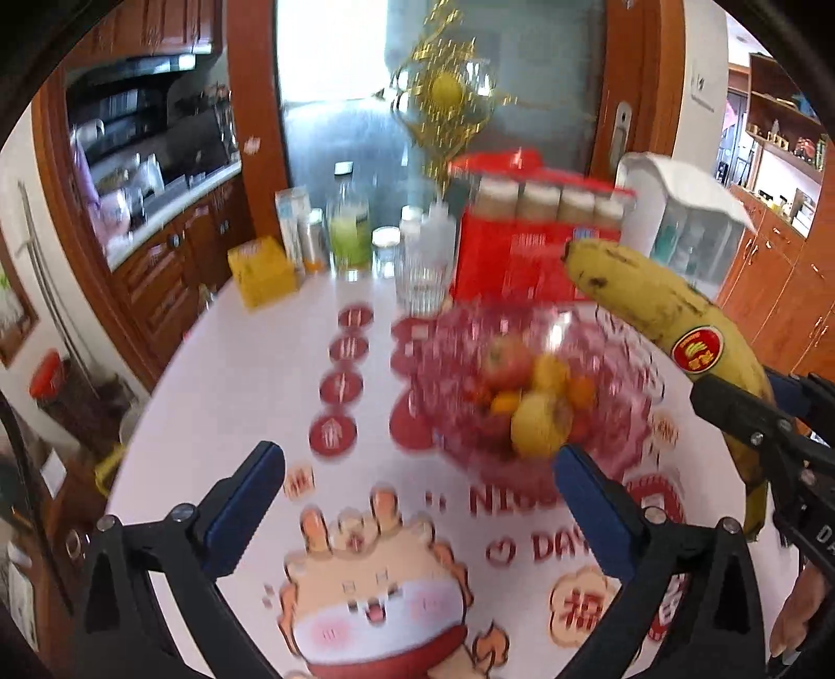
Input: Edge to edge, how wide is the red apple near (505, 359)?
Output: About 2.4 inches across.
